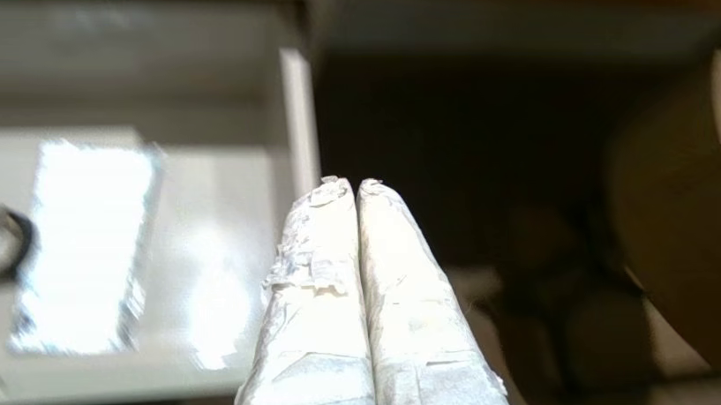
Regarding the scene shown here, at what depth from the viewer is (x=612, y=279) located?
1.10 m

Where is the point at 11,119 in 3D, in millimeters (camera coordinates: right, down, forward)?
(-342, -82, 532)

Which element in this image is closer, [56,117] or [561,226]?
[56,117]

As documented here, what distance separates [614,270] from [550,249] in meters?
0.12

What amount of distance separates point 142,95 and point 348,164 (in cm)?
52.7

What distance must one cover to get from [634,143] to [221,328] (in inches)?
18.80

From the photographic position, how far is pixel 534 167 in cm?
114.9

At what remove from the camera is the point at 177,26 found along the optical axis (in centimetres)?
47.0

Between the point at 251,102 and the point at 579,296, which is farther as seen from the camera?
the point at 579,296

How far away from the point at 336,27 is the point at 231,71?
0.11m

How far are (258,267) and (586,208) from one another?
28.38 inches

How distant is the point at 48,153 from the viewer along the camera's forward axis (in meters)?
0.51

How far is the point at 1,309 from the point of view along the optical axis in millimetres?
471

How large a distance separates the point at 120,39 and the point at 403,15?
25.7 cm

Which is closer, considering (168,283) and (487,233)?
(168,283)

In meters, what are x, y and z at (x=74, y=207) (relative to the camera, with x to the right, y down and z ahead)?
(-0.257, 0.005, 0.490)

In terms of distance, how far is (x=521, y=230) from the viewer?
42.83 inches

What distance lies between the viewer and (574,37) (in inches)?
25.36

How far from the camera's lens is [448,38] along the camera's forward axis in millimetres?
612

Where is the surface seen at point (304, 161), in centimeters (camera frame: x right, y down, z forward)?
(-4.3, -3.0, 43.1)

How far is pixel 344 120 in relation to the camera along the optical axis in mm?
1082
